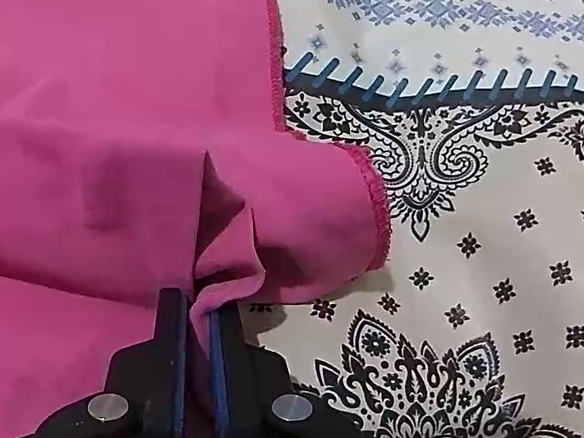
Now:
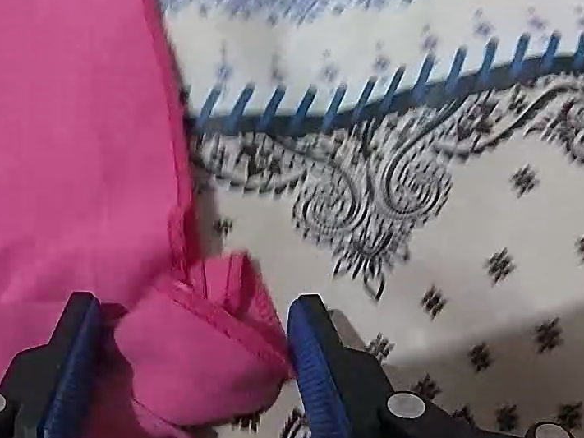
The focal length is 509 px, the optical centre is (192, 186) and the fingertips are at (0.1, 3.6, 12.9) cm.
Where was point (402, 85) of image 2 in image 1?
[455, 86]
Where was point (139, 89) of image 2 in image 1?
[250, 36]
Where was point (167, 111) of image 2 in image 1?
[271, 60]
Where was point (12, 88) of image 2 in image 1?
[132, 9]
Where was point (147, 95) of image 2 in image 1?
[257, 43]
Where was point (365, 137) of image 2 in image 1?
[421, 119]
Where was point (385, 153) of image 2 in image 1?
[436, 133]
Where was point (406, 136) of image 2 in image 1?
[455, 124]
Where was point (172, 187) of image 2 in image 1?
[270, 118]
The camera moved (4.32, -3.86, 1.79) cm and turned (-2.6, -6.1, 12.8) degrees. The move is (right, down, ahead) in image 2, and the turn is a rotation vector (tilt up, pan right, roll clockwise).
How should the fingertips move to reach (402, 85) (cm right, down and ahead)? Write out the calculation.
In image 1: (455, 86)
Lens distortion: too large to triangulate
Depth by eye ≈ 14.3 cm
Right of the camera ≈ 6.4 cm
Down from the camera ≈ -3.1 cm
From the fingertips = (right, down, depth) - fingertips = (6.4, -3.1, 14.3) - (0.1, 3.6, 12.9) = (6.3, -6.7, 1.4) cm
If I closed now, would that point be between the fingertips? no
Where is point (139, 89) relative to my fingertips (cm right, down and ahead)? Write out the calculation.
In image 1: (250, 36)
Lens distortion: small
Without the rotation = (250, 36) rotated by (2.6, 6.1, -12.8) degrees = (268, -7)
Parallax in x = 268 - 139 = 129 px
Pixels from centre = 268 - 192 = 76 px
Depth = (focal length × move right - pixels from centre × move ahead) / parallax = (509 × 4.32 - 76 × 1.79) / 129 = (2198.88 - 136.04) / 129 = 2062.84 / 129 = 16.0 cm
Right of the camera = (x - centre x) × depth / focal length = (139 - 192) × 16.0 / 509 = -1.7 cm
Down from the camera = (y - centre y) × depth / focal length = (89 - 186) × 16.0 / 509 = -3.0 cm
From the fingertips = (right, down, depth) - fingertips = (-1.7, -3.0, 16.0) - (0.1, 3.6, 12.9) = (-1.8, -6.6, 3.1) cm
If I closed now, would that point be between the fingertips? no
